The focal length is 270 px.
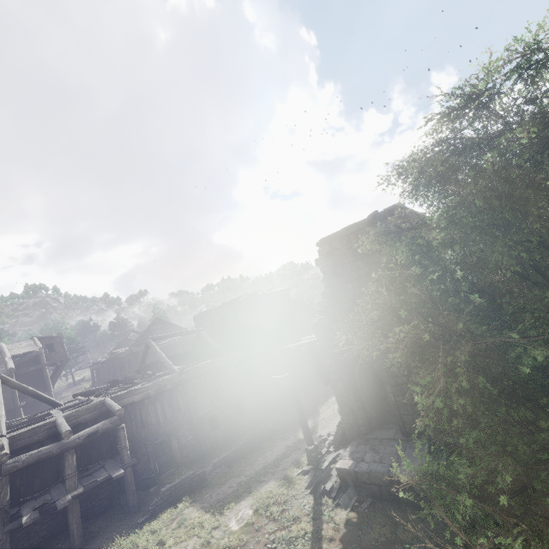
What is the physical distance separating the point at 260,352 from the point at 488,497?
75.9 feet

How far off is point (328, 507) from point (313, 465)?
246 cm

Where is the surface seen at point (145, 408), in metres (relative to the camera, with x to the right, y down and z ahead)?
(-8.26, 8.59, 17.56)

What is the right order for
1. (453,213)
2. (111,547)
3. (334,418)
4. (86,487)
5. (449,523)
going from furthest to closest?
(334,418) > (86,487) > (111,547) > (453,213) > (449,523)

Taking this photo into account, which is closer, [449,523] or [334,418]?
[449,523]

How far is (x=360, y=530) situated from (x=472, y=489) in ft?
29.4

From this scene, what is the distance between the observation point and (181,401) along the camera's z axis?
1908cm

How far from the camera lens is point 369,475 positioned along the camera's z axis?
10805mm

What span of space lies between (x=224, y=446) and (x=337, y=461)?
33.2ft

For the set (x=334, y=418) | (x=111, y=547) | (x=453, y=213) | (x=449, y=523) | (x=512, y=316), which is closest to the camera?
(x=449, y=523)

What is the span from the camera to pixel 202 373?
20.6m

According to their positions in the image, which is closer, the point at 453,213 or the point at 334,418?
the point at 453,213

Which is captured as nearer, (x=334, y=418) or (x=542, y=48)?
(x=542, y=48)

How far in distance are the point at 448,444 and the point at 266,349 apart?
16869 millimetres

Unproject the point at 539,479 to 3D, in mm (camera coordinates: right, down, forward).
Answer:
(3026, 2332, 3129)

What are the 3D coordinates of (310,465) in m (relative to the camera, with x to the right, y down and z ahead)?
(1.74, 9.34, 13.43)

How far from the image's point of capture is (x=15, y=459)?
11891mm

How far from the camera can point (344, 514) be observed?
1023 cm

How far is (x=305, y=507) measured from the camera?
11055 mm

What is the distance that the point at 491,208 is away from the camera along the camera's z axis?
4676 mm

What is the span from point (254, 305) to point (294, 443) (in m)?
13.1

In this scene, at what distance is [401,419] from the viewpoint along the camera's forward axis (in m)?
12.1

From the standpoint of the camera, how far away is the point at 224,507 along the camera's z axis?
1222 centimetres
